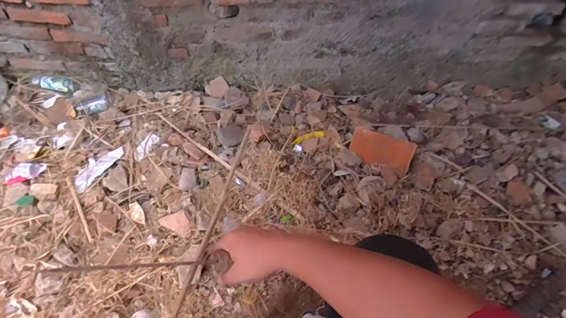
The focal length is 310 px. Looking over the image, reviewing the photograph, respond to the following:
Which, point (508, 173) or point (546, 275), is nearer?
point (546, 275)

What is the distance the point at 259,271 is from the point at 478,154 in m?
1.043

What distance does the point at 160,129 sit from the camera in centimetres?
111.6

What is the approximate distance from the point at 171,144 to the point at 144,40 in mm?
409

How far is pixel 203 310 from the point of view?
78.8 centimetres

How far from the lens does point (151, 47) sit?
3.827 feet

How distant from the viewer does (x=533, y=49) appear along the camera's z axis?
1391mm

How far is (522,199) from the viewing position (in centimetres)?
102.2

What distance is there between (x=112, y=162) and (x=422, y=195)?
1003 mm

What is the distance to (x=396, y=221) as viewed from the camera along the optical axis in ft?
3.096

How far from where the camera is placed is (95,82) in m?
1.253

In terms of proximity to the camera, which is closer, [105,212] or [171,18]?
[105,212]

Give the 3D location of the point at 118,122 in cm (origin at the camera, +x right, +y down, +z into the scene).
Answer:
(-60.9, -13.7, 116.2)

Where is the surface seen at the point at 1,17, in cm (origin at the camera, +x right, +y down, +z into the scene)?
(-99.6, -50.1, 111.3)

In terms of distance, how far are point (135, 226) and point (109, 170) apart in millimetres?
226

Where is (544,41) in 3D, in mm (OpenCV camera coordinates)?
(1143, -512, 1371)

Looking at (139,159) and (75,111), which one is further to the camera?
(75,111)

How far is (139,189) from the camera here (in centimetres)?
97.2

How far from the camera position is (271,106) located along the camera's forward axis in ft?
4.066

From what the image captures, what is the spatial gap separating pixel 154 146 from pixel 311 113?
1.923 feet

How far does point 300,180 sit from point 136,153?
0.559m

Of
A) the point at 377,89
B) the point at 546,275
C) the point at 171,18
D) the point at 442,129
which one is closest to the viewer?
the point at 546,275

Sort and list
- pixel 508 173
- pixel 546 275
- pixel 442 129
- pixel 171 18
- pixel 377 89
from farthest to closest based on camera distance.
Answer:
pixel 377 89 → pixel 442 129 → pixel 171 18 → pixel 508 173 → pixel 546 275
